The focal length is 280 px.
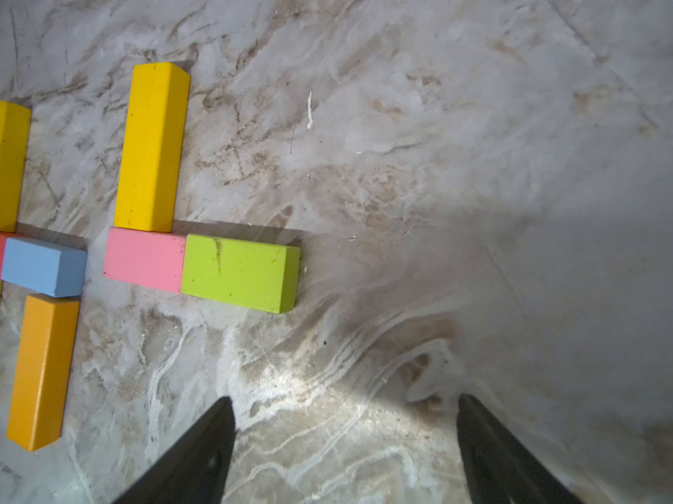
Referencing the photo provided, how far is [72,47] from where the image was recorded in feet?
0.70

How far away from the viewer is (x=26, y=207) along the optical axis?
225 millimetres

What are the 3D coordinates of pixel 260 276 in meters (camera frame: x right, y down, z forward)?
(-0.035, 0.011, 0.136)

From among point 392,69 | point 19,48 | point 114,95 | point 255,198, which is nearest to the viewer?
point 392,69

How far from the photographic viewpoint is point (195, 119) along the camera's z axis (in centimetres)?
17.2

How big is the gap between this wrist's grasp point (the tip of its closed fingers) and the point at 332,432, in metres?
0.05

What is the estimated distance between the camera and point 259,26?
16.0 cm

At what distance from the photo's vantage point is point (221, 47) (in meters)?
0.17

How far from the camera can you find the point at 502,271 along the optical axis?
0.376ft

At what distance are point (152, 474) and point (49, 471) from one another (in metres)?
0.23

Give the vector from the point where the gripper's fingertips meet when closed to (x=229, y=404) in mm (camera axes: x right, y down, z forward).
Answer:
(-39, -4, -1)

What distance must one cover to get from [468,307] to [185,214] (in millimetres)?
161

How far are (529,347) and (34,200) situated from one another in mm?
332

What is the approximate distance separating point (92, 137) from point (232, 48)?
121 millimetres

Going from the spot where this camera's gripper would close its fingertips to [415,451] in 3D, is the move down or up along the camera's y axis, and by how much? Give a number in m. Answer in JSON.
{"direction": "down", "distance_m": 0.032}

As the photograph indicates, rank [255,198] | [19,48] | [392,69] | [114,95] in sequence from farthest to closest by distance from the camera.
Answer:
[19,48], [114,95], [255,198], [392,69]

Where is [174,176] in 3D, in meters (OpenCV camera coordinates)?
(-0.096, -0.042, 0.172)

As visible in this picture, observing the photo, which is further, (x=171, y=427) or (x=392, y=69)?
(x=171, y=427)

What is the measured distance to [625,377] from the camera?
0.10m

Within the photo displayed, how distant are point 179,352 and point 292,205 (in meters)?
0.11

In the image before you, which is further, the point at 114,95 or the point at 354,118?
the point at 114,95

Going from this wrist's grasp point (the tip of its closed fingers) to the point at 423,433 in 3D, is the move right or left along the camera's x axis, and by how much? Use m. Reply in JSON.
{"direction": "right", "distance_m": 0.034}

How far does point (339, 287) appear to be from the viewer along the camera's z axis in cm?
13.8

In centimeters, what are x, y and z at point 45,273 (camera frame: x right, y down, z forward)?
(-18.7, 1.3, 19.0)

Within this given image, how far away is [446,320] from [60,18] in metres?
0.33

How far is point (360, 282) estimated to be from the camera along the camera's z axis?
0.443 ft
